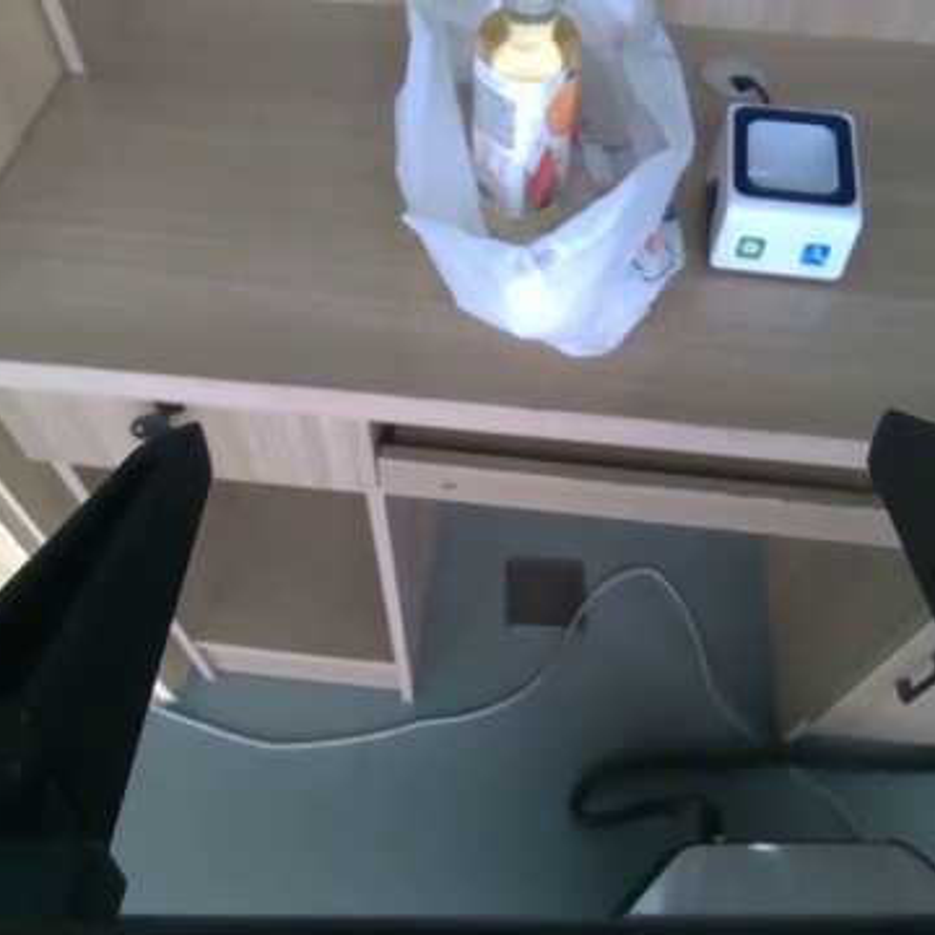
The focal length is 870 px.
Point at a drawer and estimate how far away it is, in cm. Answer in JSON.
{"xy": [281, 450], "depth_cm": 62.1}
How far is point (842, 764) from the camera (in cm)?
106.9
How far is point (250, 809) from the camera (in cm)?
105.6
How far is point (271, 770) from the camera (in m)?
1.081
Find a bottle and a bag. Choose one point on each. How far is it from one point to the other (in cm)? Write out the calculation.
Bottle: at (528, 50), depth ≈ 51.3 cm
Bag: at (564, 289), depth ≈ 46.2 cm
Difference in the image plane ≈ 15.5 cm
Depth difference = 51.3 - 46.2 = 5.1 cm
Total distance = √(difference in the image plane² + depth difference²) = √(15.5² + 5.1²) = 16.3 cm
